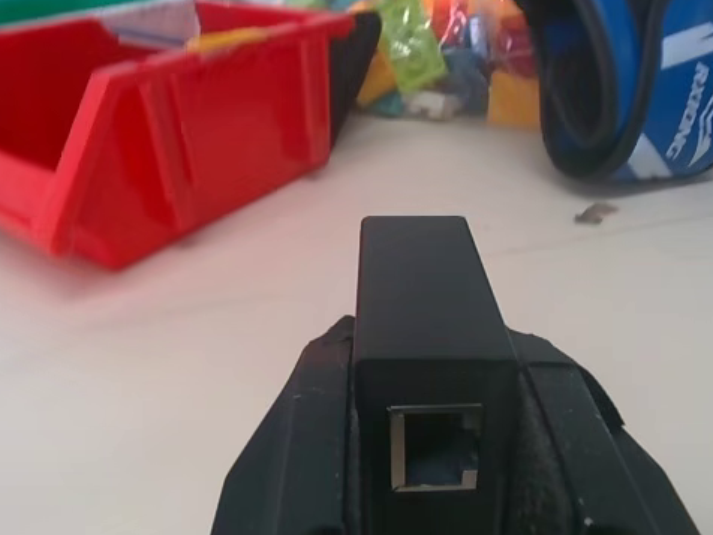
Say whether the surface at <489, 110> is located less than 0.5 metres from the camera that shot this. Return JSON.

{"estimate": true}

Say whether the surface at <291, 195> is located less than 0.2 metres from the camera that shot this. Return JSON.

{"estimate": false}

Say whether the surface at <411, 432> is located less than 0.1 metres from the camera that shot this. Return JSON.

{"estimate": true}

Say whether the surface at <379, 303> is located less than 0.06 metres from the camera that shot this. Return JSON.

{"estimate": false}

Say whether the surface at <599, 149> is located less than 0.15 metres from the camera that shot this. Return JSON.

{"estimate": false}

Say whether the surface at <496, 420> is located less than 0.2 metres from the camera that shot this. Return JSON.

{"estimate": true}

